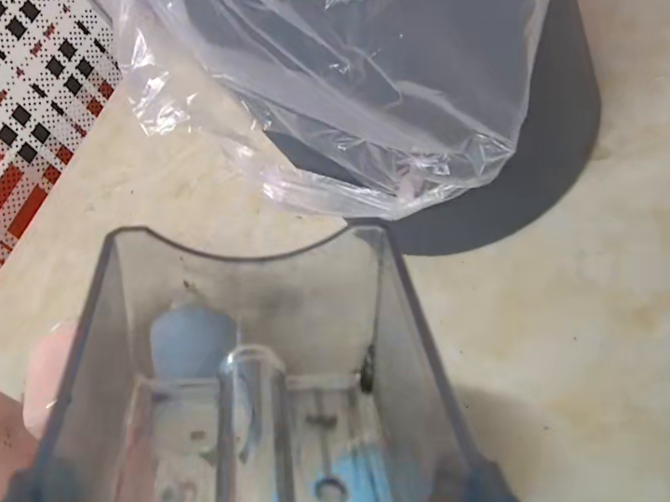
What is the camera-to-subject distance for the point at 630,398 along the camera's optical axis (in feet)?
1.074

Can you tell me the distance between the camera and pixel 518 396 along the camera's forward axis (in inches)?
13.82

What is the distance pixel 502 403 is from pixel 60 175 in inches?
26.08

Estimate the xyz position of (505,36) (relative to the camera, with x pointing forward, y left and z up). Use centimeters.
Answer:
(25.9, -6.8, 8.3)

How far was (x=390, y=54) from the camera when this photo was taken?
249 mm

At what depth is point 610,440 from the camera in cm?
32.3

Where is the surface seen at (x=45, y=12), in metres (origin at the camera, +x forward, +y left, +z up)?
(0.758, 0.388, 0.297)

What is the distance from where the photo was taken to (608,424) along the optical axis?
12.86 inches

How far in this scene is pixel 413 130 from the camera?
0.283m

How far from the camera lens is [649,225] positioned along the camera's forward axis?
1.191 feet

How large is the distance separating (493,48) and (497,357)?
6.65 inches

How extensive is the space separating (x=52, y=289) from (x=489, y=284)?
435mm

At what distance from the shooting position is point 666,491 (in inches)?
11.96

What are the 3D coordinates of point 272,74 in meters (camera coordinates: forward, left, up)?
(0.261, 0.028, 0.071)

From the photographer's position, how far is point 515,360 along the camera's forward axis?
36.2cm
